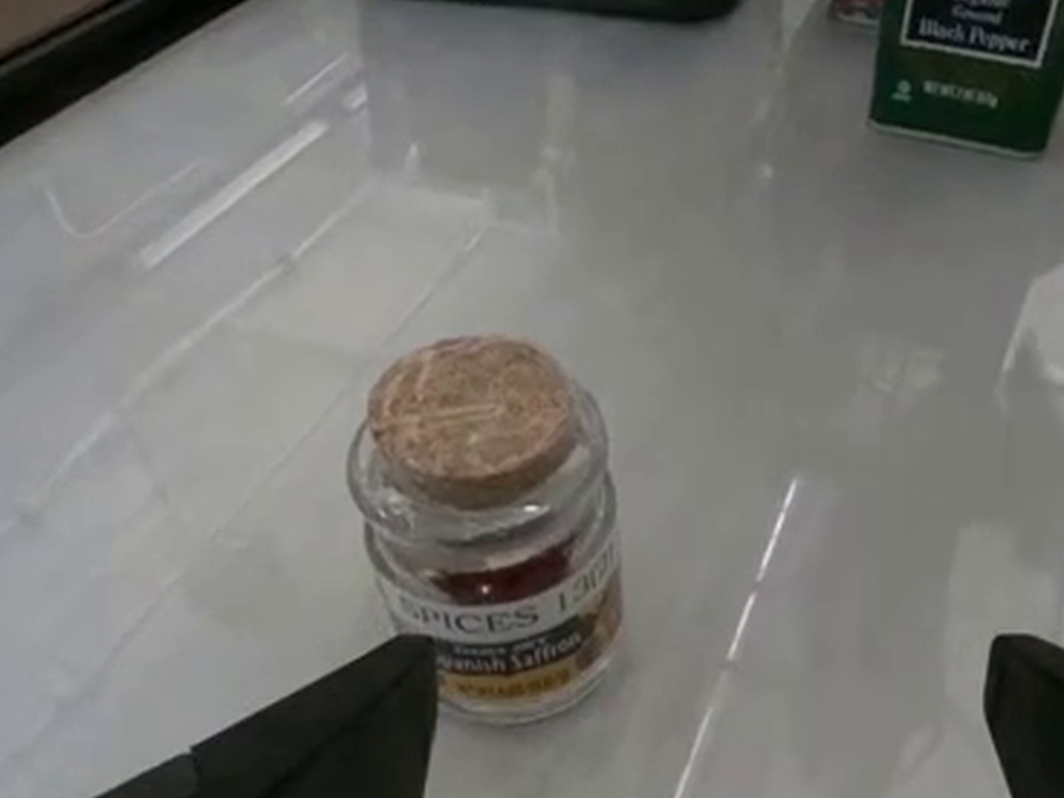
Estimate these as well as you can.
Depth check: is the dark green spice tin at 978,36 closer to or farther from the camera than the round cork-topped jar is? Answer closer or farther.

farther

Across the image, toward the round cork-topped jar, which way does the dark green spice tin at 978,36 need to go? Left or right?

left

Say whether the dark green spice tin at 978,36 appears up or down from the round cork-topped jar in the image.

up

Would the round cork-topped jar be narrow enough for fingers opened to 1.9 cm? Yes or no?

no

